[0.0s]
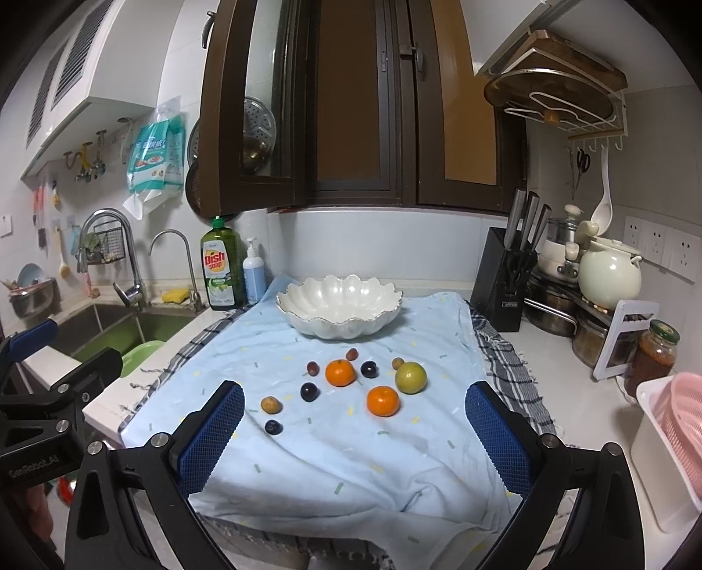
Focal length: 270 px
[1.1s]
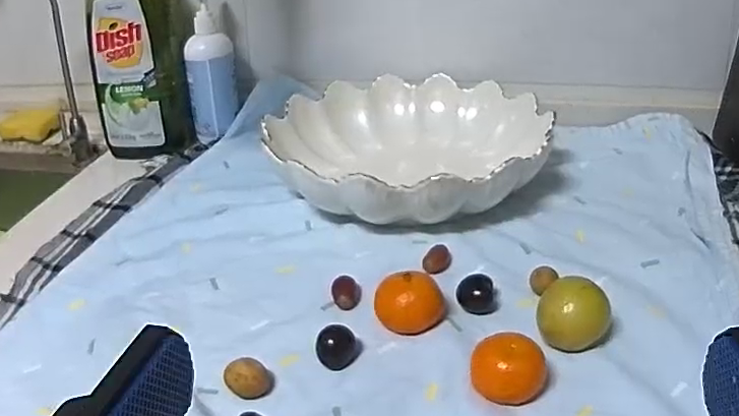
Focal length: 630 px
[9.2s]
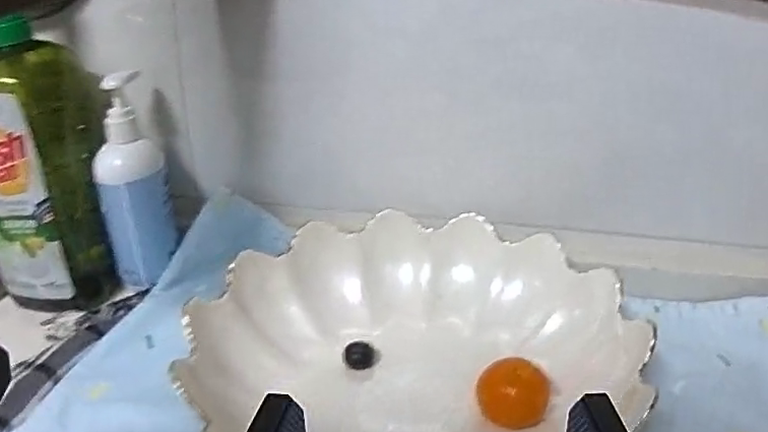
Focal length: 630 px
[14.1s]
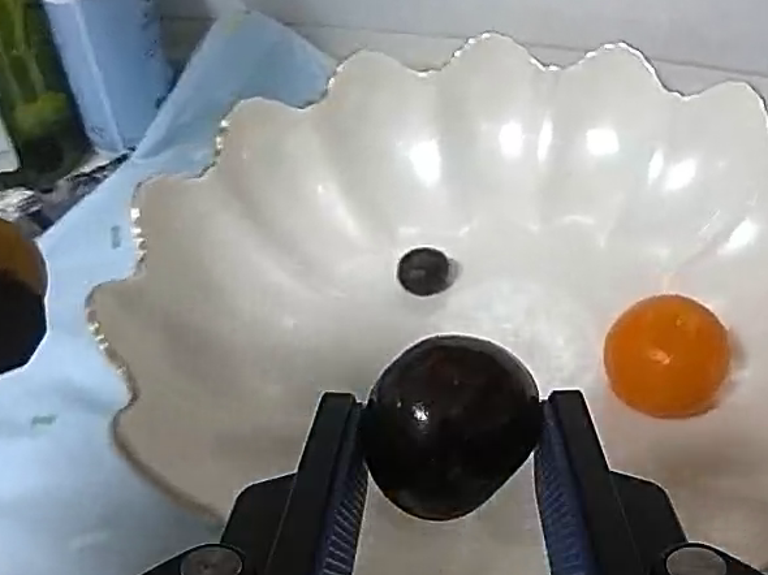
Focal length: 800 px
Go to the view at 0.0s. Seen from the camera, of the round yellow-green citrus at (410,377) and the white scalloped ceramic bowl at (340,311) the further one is the white scalloped ceramic bowl.
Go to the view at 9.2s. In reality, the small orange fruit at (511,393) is 4.6 centimeters wide.
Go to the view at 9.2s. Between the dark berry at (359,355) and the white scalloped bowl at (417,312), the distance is 6.8 centimeters.
